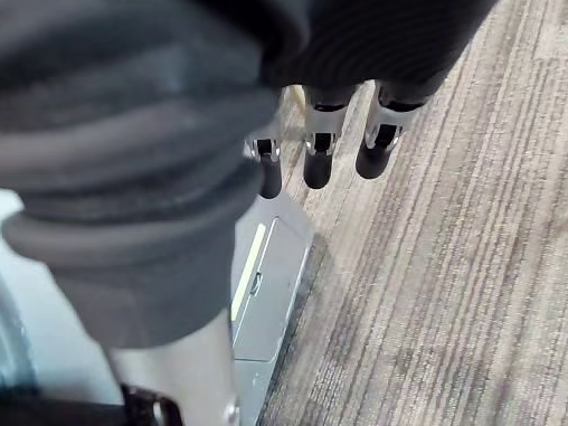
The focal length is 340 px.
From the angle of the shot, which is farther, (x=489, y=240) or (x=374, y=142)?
(x=489, y=240)

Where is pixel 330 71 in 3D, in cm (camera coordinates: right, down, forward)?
(1.1, -3.2, 7.8)

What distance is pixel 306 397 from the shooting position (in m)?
0.37

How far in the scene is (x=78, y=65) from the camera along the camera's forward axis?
0.04 meters

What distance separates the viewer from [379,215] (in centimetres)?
41.4

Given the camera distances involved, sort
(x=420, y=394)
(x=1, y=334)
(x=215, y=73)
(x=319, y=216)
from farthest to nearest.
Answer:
1. (x=319, y=216)
2. (x=420, y=394)
3. (x=1, y=334)
4. (x=215, y=73)

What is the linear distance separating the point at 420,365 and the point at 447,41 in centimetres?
34.2

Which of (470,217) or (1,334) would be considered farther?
(470,217)

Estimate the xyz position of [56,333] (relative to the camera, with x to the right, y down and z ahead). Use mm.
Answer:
(-107, 57, 157)

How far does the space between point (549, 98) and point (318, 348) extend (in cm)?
38.5

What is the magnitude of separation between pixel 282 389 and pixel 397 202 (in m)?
0.26

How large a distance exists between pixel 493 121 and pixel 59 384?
469mm

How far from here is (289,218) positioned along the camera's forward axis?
34.2 cm

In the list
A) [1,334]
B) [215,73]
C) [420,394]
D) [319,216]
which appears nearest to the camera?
[215,73]

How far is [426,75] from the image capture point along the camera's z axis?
0.282ft

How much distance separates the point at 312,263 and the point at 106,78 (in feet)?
1.30

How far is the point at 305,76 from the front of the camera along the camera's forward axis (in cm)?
7.9

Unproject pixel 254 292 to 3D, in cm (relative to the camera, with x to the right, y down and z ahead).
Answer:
(-2.6, 7.1, 30.0)

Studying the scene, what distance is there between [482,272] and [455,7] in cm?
34.9

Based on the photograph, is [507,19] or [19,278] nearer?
[19,278]

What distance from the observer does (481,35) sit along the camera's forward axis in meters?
0.45

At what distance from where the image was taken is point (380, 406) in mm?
339

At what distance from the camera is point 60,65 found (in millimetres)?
37
